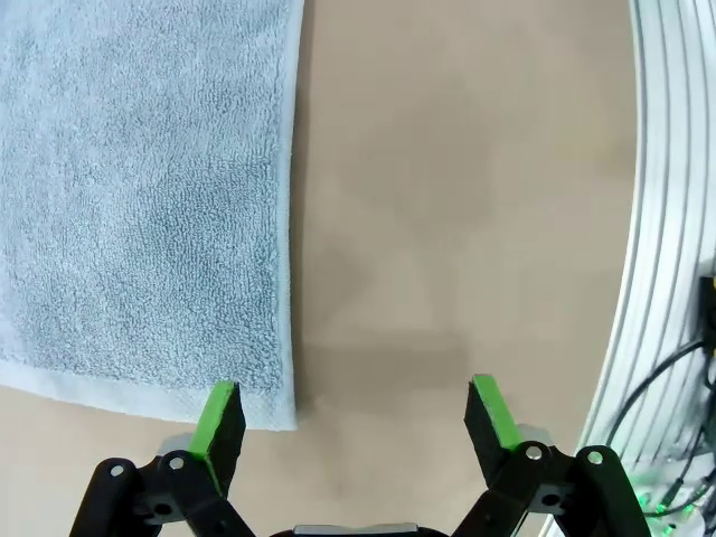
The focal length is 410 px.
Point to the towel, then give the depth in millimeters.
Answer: 134,190, 154 millimetres
